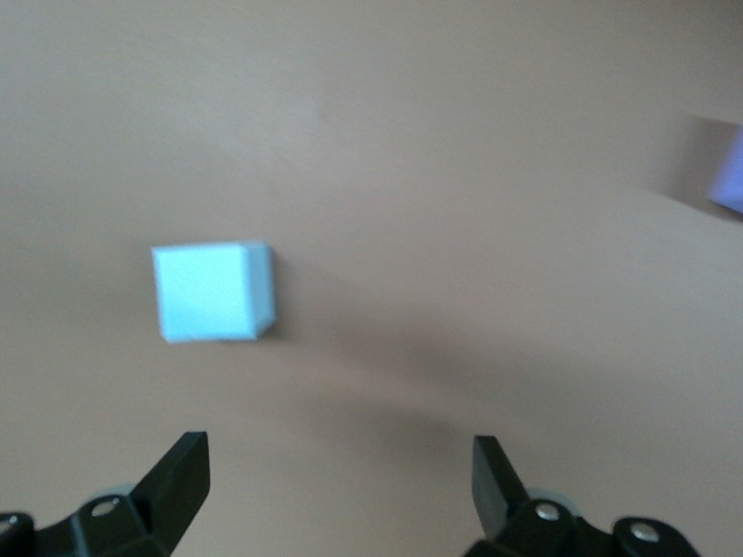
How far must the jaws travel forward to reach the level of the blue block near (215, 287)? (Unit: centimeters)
Still 14.2cm.

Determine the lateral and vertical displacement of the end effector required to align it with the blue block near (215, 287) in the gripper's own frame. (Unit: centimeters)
It's 9.4cm to the left and 3.9cm up in the gripper's frame.

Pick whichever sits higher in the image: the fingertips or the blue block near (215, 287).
In the image, the blue block near (215, 287) appears higher than the fingertips.

